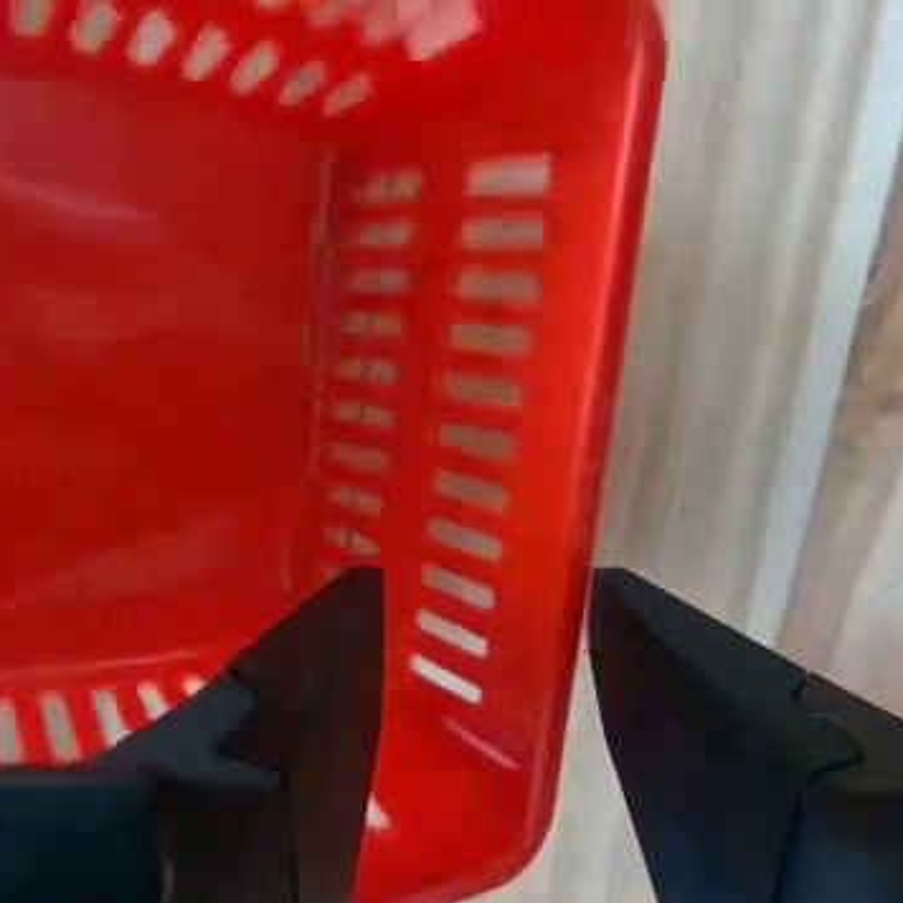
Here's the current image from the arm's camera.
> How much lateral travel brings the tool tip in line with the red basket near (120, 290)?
0.061 meters to the left
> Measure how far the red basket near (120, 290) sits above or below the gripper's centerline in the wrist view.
0.036 meters up
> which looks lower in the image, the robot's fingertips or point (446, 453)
the robot's fingertips
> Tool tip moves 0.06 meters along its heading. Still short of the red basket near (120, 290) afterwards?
no
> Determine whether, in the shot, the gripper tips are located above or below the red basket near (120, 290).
below
